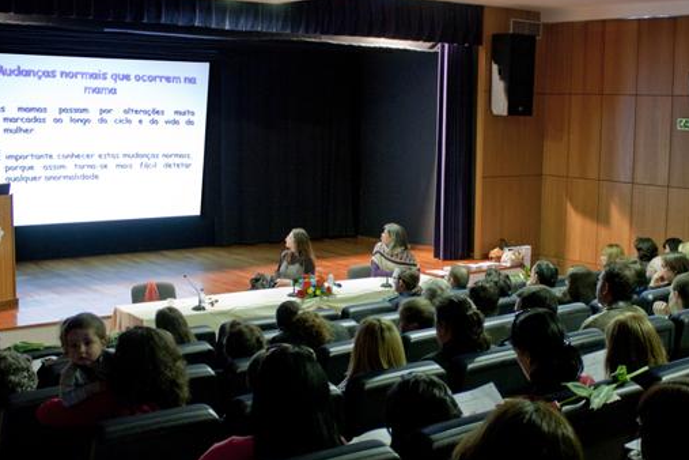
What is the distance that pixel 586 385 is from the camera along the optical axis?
3.06 m

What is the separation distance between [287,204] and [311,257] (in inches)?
208

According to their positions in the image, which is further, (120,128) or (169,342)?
(120,128)

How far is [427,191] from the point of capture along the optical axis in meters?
13.1

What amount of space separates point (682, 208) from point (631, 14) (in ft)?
7.67

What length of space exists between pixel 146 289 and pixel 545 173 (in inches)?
248

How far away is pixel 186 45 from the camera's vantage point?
1222cm

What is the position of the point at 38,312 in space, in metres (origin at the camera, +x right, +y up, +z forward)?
(-2.79, -0.75, 9.05)

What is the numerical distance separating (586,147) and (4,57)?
6850mm

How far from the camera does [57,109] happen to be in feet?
36.3

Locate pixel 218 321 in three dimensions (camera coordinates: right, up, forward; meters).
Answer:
(-0.89, -0.65, 6.89)

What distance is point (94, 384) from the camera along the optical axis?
11.0ft

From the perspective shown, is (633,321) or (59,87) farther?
(59,87)

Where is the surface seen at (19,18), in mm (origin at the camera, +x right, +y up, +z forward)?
(-2774, 1817, 8469)

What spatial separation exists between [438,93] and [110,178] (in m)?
4.10

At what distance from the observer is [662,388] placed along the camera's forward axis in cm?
224

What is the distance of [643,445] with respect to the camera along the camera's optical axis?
2249 millimetres

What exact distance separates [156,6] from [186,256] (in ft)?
13.7

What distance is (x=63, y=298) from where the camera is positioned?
974 centimetres

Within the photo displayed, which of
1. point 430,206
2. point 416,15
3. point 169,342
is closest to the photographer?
point 169,342

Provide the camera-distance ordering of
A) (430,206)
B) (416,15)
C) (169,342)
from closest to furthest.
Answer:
(169,342), (416,15), (430,206)

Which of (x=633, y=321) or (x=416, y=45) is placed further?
(x=416, y=45)

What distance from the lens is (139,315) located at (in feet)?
22.2
